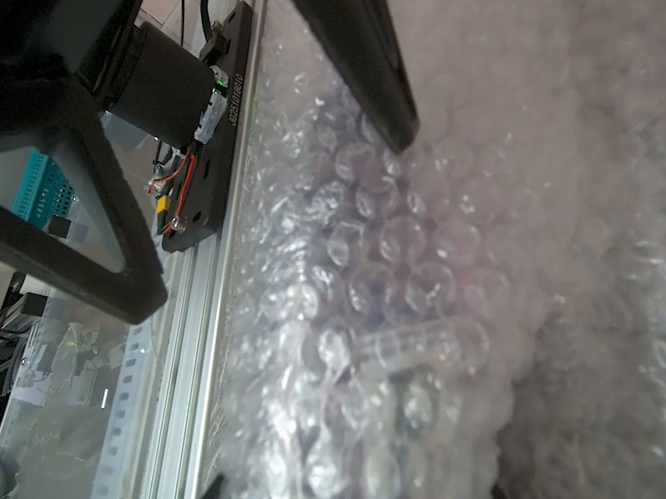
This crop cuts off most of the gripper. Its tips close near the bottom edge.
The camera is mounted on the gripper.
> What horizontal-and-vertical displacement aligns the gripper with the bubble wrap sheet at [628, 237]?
right: 0.062 m / up: 0.056 m
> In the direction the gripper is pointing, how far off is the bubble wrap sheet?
roughly 0.017 m
